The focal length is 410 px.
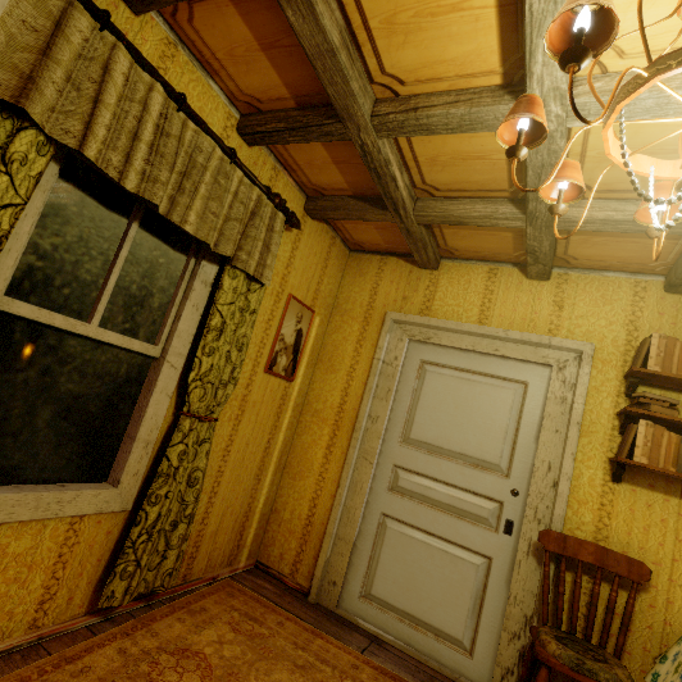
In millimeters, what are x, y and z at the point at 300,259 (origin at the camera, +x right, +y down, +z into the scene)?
(-327, -649, 3224)

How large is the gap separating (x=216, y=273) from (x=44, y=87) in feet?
3.93

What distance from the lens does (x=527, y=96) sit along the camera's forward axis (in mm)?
1303

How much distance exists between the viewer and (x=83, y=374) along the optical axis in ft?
6.39

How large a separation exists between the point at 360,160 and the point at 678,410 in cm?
238

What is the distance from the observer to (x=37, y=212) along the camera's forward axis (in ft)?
5.13

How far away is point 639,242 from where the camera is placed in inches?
102

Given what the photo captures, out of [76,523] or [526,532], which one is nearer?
[76,523]

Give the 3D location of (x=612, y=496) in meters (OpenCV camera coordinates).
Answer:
(1.69, 0.97, 2.66)

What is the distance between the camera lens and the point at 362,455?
3344 mm

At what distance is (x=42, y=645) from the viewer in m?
1.90

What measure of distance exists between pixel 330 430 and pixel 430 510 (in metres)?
1.00

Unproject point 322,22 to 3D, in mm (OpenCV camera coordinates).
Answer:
(-74, -1223, 1539)

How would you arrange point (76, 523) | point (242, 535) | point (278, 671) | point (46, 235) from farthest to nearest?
1. point (242, 535)
2. point (278, 671)
3. point (76, 523)
4. point (46, 235)

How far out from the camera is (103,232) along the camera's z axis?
1898 millimetres

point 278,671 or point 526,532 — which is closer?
point 278,671

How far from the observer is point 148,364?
2259mm

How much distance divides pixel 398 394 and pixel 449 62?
2348mm

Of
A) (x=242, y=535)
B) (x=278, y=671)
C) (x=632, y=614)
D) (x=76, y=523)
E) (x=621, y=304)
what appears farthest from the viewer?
(x=242, y=535)

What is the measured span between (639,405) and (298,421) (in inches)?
97.0

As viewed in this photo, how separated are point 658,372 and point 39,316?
3.26 meters

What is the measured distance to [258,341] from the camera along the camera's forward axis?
9.66ft

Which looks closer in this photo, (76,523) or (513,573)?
(76,523)
